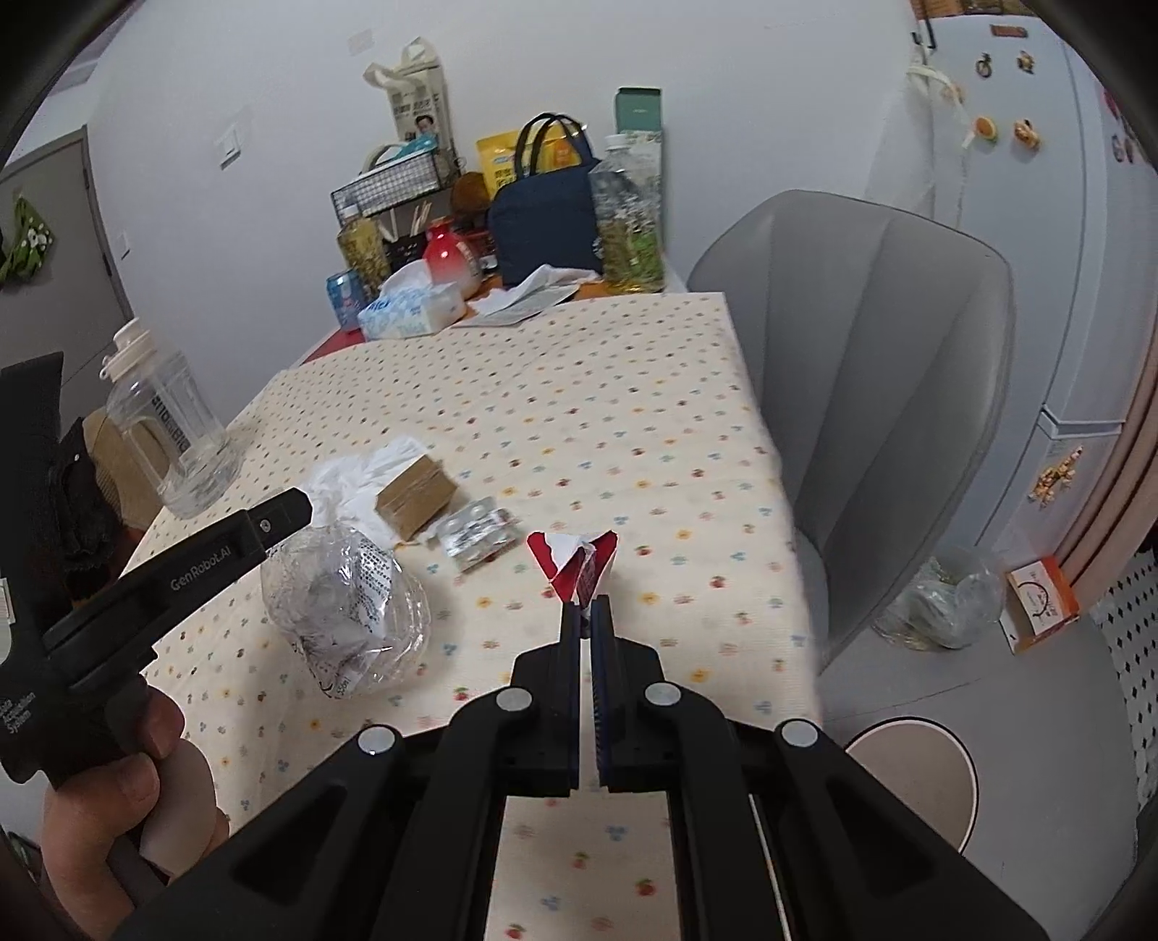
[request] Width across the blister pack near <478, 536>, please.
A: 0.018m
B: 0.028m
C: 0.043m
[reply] C
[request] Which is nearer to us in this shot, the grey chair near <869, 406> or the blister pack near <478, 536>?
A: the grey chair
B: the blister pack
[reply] B
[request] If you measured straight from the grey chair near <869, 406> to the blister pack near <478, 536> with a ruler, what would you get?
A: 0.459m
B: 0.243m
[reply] A
